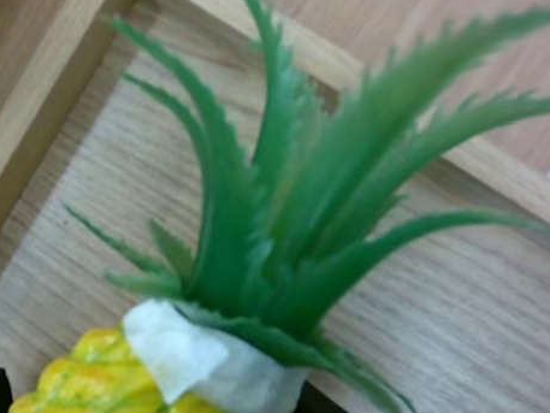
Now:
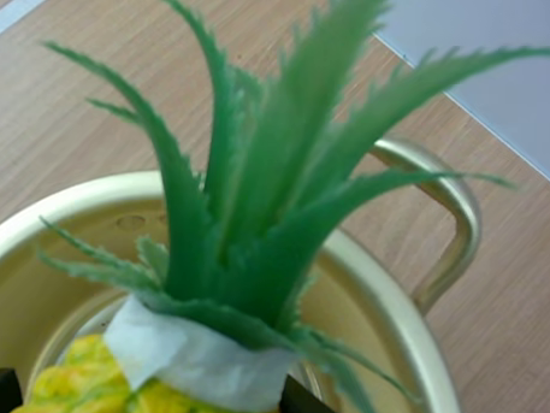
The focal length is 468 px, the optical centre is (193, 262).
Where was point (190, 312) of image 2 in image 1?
moved
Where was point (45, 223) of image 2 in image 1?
moved
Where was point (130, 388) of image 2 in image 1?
moved
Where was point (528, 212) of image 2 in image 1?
out of view
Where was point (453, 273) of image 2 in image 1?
out of view
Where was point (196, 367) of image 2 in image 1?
moved
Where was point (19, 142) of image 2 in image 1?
out of view
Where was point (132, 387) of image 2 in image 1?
moved
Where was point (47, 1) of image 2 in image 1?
out of view
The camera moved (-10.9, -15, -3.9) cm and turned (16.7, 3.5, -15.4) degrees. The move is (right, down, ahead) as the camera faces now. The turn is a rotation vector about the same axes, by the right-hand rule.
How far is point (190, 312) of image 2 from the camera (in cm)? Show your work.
Same point in image 1: it moved, so can't triangulate
Depth ≈ 8.2 cm
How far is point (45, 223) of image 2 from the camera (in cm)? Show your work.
Same point in image 1: it moved, so can't triangulate
Depth ≈ 14.1 cm
